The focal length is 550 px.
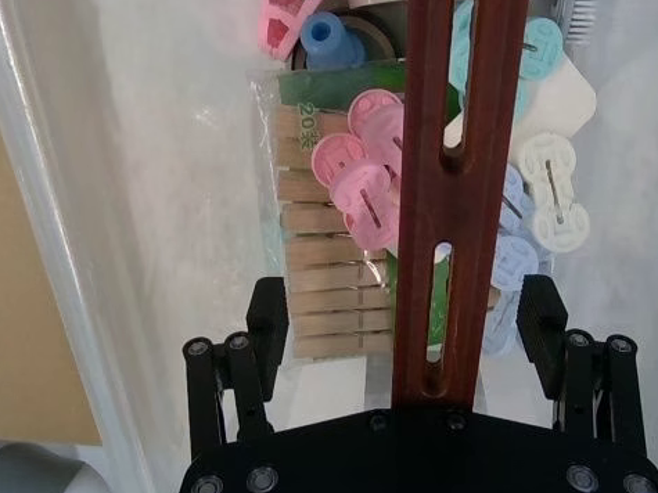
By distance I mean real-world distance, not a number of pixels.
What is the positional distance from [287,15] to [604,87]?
0.148 meters

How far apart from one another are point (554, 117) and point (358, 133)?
0.293 ft

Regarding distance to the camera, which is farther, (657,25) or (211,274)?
(211,274)

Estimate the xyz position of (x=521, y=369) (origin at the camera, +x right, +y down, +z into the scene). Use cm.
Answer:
(11.0, 7.0, 30.5)

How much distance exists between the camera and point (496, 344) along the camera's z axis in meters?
0.280

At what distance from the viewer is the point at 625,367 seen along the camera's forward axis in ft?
0.458

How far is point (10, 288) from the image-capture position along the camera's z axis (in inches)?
15.68

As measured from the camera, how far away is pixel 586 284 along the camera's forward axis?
28.7 centimetres

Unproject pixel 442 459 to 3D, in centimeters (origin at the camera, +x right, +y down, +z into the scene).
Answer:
(2.4, 4.5, 11.3)

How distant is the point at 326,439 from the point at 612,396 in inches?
2.95

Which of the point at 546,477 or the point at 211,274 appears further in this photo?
the point at 211,274

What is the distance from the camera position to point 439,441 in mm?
117

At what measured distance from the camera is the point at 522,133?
239mm

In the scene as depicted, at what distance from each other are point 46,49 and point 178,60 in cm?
12.1

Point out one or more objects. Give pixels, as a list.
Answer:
- bar [459,71]

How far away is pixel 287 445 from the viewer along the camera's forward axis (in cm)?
12.0

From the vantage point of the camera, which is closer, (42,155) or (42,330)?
(42,155)

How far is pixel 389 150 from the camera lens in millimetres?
228
